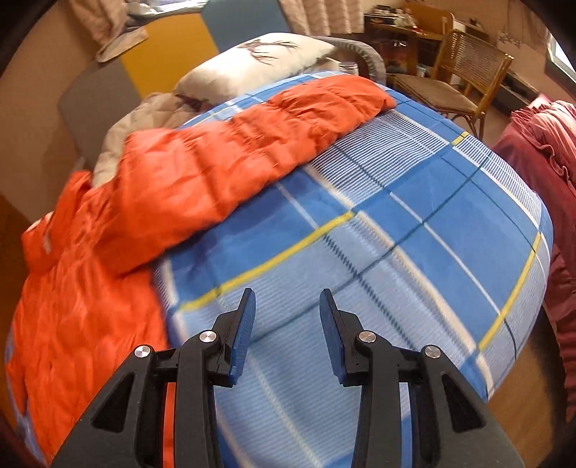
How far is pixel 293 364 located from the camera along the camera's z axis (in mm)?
131

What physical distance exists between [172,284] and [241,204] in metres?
0.100

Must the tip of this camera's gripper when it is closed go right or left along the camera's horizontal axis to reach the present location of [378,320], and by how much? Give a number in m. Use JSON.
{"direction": "right", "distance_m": 0.061}

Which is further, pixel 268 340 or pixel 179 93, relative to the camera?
pixel 179 93

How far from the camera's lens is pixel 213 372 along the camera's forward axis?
0.213 feet

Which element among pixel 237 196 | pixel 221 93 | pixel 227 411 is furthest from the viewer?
pixel 221 93

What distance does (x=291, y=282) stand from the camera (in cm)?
16.2

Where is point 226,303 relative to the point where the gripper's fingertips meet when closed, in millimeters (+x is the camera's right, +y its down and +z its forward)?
(-48, 10, 33)

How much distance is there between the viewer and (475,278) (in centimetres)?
12.9

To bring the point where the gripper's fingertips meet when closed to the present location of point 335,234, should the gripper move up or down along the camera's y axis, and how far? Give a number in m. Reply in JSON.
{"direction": "up", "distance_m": 0.042}

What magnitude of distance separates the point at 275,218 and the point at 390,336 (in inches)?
5.25

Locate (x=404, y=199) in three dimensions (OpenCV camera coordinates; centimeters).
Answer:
(10.6, -3.8, 17.9)

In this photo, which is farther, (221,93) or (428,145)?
(221,93)

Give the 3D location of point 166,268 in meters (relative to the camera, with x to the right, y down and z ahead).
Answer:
(-0.112, 0.025, 0.186)

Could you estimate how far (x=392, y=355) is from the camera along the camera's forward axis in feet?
0.215

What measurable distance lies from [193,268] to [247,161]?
0.381 ft

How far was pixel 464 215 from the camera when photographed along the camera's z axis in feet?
0.516

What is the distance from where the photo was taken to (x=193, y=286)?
17.5 cm

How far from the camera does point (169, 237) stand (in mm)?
179

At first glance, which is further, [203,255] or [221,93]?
[221,93]

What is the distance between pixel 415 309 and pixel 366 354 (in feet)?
0.288

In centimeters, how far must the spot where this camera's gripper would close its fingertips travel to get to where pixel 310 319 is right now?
2.7

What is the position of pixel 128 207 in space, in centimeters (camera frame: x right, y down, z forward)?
(-14.3, -3.1, 16.3)

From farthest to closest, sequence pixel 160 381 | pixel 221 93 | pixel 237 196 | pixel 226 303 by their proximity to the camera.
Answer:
pixel 221 93
pixel 237 196
pixel 226 303
pixel 160 381

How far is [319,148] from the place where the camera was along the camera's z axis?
0.222m

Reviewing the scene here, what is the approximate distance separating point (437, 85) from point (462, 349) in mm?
1148

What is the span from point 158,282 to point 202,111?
0.672 metres
